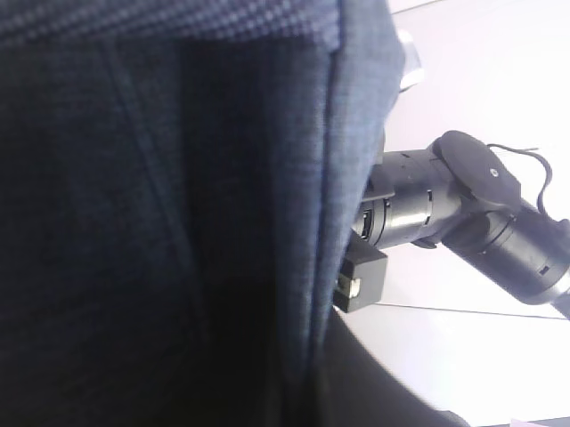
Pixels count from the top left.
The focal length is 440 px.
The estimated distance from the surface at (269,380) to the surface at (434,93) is 71.4 centimetres.
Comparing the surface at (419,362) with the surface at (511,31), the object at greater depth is the surface at (419,362).
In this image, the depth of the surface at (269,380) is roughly 7.3 centimetres.
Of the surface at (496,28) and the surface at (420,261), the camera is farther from the surface at (420,261).
